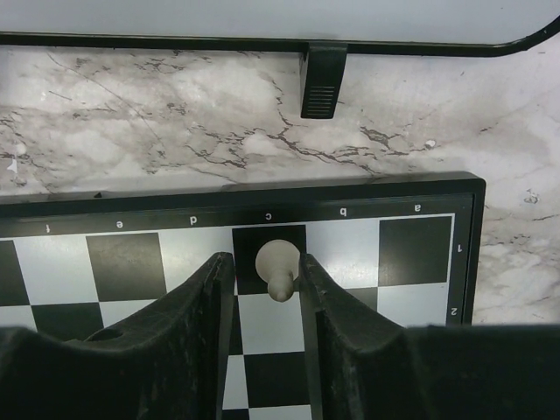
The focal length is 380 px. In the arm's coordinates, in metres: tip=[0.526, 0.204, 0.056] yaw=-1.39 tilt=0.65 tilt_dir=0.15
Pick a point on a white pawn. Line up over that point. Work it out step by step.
White pawn: at (277, 257)
Spot straight below the gripper: (265, 252)
Gap right in the picture ≈ 0.005 m
Gap up in the picture ≈ -0.002 m
Picture right, in the arm's axes = (cos(yaw), sin(yaw)) = (cos(-1.39), sin(-1.39)) = (0.180, -0.984)
Picture up, in the arm's axes = (-sin(yaw), cos(yaw)) = (0.984, 0.180)
Move = gap right × picture right + gap up × picture up = 0.005 × (0.180, -0.984) + (-0.002) × (0.984, 0.180) = (-0.001, -0.005) m
Target = tip + move = (0.526, 0.204) + (-0.001, -0.005) = (0.525, 0.199) m
Distance to move = √((-0.001)² + (-0.005)²) = 0.005 m
Lined up to begin with (within 0.02 m)? 0.005 < 0.02, so yes
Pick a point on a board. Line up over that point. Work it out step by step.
Board: at (53, 267)
Spot straight below the gripper: (265, 252)
Gap right in the picture ≈ -0.094 m
Gap up in the picture ≈ -0.008 m
Picture right, in the arm's axes = (cos(yaw), sin(yaw)) = (cos(-1.39), sin(-1.39)) = (0.180, -0.984)
Picture up, in the arm's axes = (-sin(yaw), cos(yaw)) = (0.984, 0.180)
Move = gap right × picture right + gap up × picture up = -0.094 × (0.180, -0.984) + (-0.008) × (0.984, 0.180) = (-0.025, 0.091) m
Target = tip + move = (0.526, 0.204) + (-0.025, 0.091) = (0.501, 0.295) m
Distance to move = √((-0.025)² + 0.091²) = 0.094 m
Lined up to begin with (within 0.02 m)? 0.094 ≥ 0.02, so no
